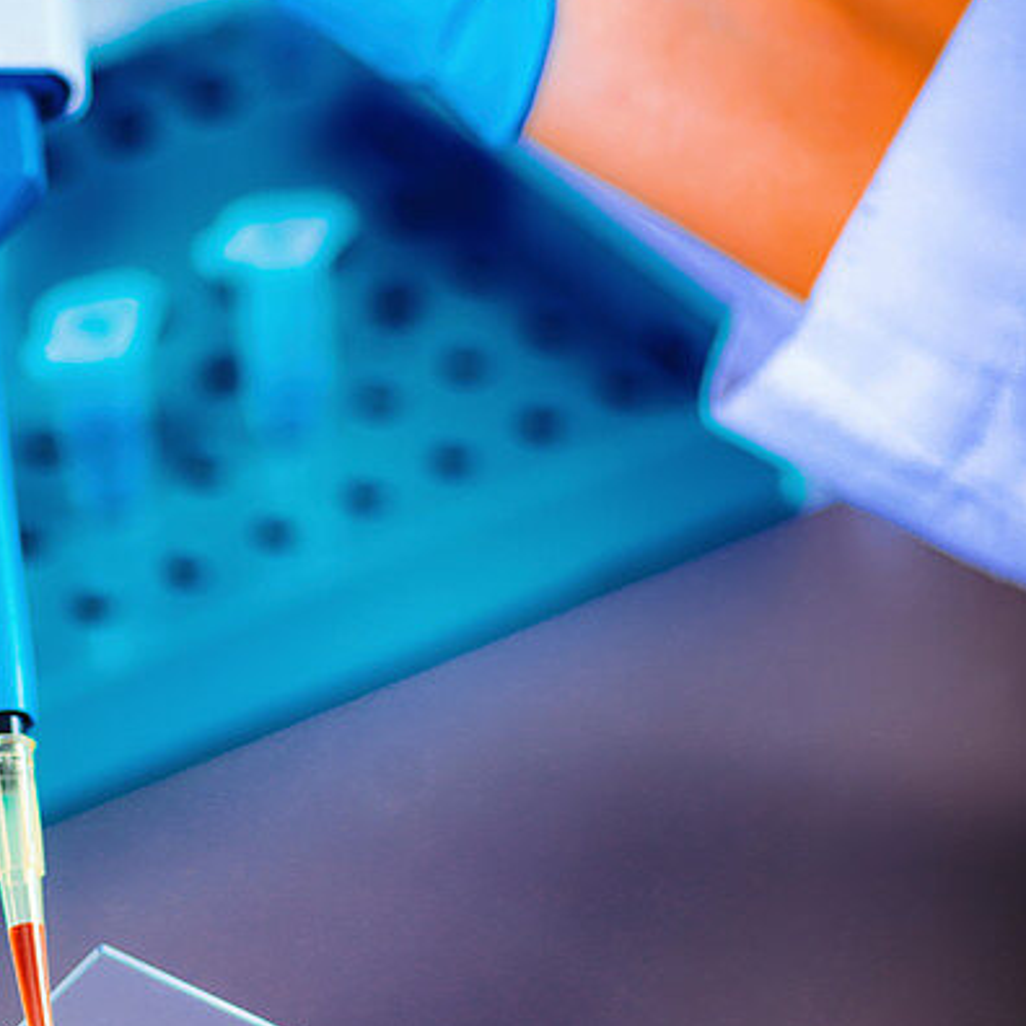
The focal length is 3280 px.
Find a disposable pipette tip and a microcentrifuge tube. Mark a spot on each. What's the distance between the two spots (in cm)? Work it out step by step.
Disposable pipette tip: pixel (27, 918), depth ≈ 33.0 cm
Microcentrifuge tube: pixel (281, 301), depth ≈ 44.2 cm
Offset across the image ≈ 8.0 cm
Depth offset = 44.2 − 33.0 = 11.2 cm
Distance = √(offset across the image² + depth offset²) = √(8.0² + 11.2²) = 13.8 cm
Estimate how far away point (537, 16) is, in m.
0.41
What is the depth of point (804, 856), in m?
0.37
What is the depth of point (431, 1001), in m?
0.36
